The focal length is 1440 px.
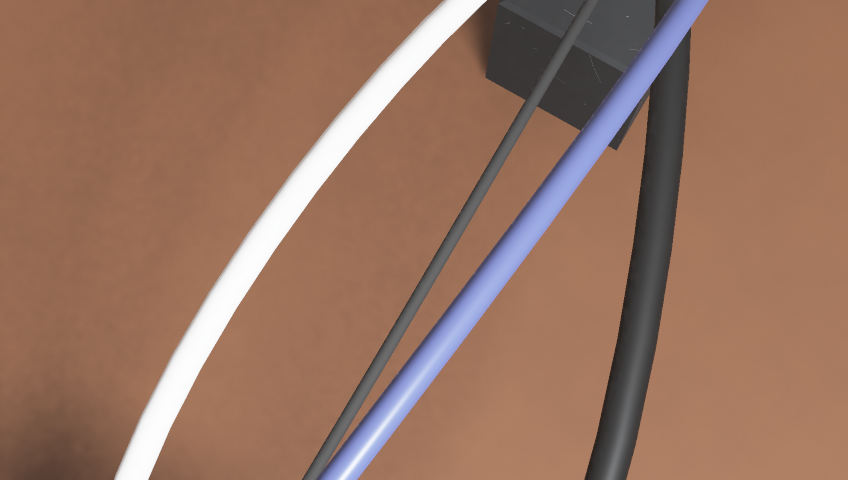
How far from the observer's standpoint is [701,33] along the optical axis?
2.093 ft

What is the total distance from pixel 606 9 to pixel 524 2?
31 millimetres

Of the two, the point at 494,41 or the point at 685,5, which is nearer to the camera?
the point at 685,5

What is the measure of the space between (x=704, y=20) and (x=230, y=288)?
1.038 feet

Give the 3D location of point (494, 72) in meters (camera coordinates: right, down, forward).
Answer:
(0.030, -0.072, 0.617)

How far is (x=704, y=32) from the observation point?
25.12 inches

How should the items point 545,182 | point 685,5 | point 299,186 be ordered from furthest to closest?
1. point 299,186
2. point 685,5
3. point 545,182

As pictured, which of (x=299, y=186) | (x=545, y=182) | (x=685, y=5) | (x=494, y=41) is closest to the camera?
(x=545, y=182)

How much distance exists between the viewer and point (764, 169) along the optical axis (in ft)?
2.041

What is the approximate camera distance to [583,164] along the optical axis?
293 mm

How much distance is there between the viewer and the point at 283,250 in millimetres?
608

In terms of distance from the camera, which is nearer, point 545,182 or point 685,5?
point 545,182

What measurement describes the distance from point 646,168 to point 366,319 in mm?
220

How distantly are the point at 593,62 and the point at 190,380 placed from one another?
226 mm

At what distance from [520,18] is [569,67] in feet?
0.101

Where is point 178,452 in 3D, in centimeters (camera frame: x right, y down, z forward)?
(-9.9, 8.6, 58.5)

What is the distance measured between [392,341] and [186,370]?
0.061 m

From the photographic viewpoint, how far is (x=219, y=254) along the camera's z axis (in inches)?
23.90

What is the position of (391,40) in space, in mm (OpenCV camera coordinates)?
(-14, -88, 634)

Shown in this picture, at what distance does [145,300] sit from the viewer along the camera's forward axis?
60.1 cm

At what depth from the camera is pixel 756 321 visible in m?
0.605

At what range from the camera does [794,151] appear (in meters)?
0.625

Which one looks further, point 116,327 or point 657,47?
point 116,327
